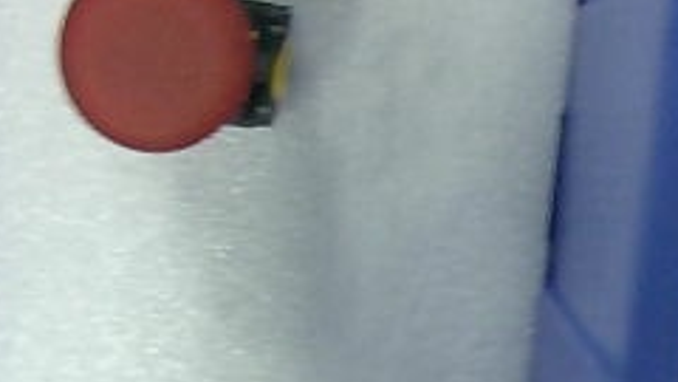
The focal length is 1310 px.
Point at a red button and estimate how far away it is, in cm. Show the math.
Location: (156, 38)
Edges: (60, 53), (252, 53)
Size in the image = 252 - 60 = 192 px
Real size: about 4.0 cm
Depth = focal length * real size / size in the image = 1310 * 4.0 / 192 = 27.3 cm
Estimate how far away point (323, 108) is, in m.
0.330
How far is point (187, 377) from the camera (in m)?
0.339
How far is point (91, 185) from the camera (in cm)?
33.0
